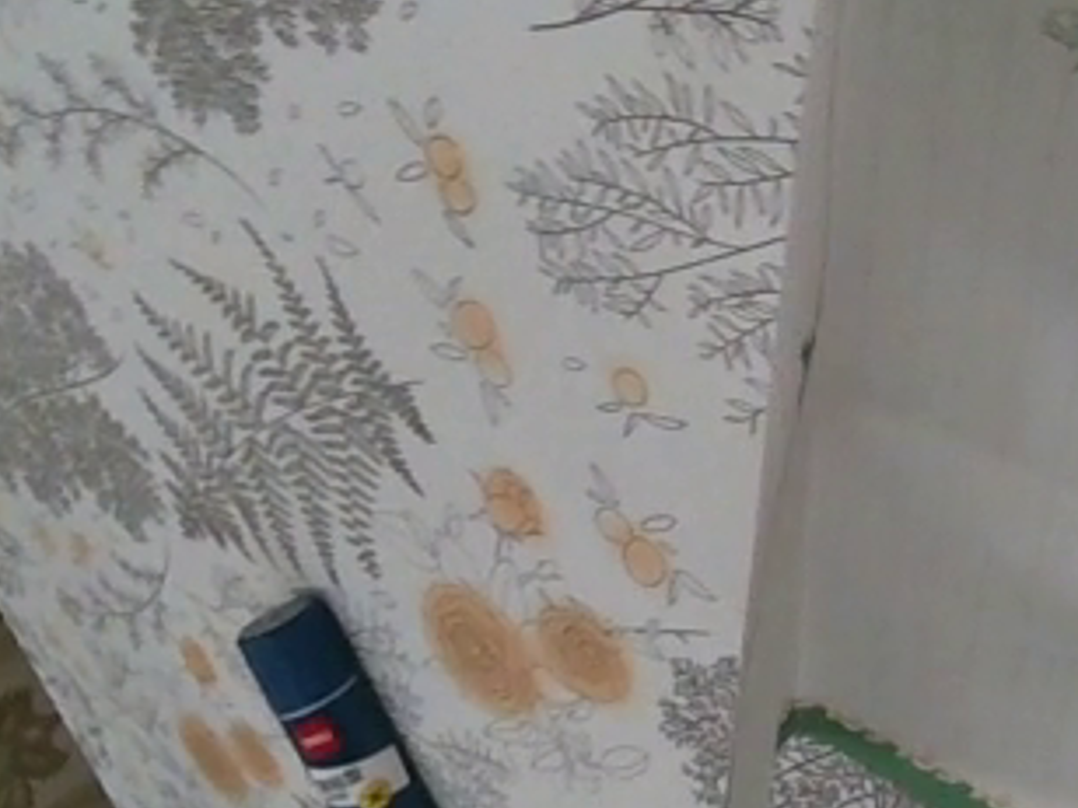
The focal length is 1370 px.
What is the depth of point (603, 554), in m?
0.296
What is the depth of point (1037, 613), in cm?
22.7
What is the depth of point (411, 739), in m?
0.396
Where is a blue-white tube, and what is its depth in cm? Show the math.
Position in the image: (341, 750)
Endpoints: (313, 777), (396, 733)
Size in the image = √((396 - 313)² + (777 - 733)²) = 94 px
Real size ≈ 2.6 cm
Depth = focal length × real size / size in the image = 1370 × 2.6 / 94 = 37.9 cm
